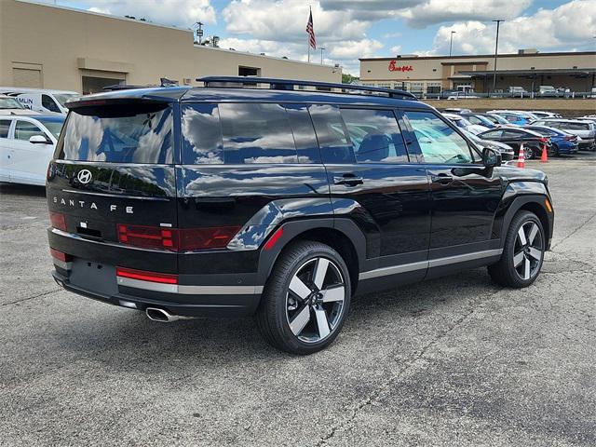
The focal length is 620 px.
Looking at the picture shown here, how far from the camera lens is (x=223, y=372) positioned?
419 cm

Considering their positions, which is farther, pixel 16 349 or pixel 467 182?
pixel 467 182

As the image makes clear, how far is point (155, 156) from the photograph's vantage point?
12.8ft

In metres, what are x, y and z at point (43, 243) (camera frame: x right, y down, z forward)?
(-3.37, 0.27, 8.20)

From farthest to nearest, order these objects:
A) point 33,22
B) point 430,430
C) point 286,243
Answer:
point 33,22
point 286,243
point 430,430

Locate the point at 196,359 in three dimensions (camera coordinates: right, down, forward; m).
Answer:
(-0.72, 0.97, 4.39)

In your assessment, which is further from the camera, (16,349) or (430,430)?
(16,349)

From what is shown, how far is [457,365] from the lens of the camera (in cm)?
432

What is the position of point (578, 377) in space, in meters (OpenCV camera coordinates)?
(1.88, 1.03, 4.15)

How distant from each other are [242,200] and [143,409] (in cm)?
139

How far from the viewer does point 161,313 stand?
3979 millimetres

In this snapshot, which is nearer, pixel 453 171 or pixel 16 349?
pixel 16 349

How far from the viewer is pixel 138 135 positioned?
4.05 meters

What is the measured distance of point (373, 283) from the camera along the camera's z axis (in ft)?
16.0

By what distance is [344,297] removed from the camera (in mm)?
4598

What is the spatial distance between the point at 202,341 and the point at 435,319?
1.99 meters

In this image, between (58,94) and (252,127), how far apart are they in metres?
20.4

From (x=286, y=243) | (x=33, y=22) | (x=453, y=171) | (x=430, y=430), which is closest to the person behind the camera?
(x=430, y=430)

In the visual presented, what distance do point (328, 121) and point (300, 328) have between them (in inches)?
60.7

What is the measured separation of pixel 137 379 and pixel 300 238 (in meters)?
1.45

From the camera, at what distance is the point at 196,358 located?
442 centimetres

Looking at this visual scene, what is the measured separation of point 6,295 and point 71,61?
29389 millimetres

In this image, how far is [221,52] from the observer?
143 feet
